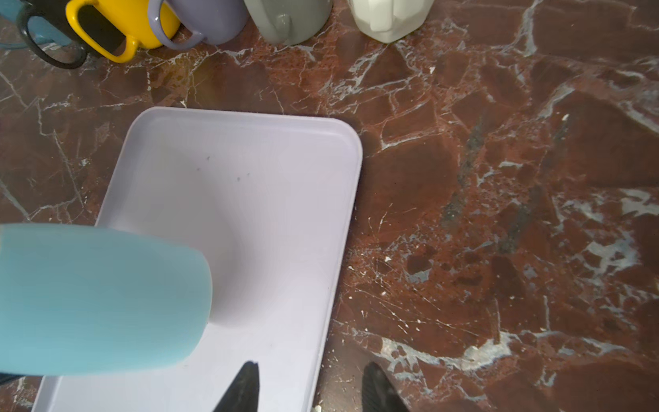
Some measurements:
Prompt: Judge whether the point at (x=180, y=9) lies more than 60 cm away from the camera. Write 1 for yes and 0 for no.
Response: 0

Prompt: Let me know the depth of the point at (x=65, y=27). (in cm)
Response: 31.4 cm

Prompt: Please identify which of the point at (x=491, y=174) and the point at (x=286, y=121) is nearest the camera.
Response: The point at (x=491, y=174)

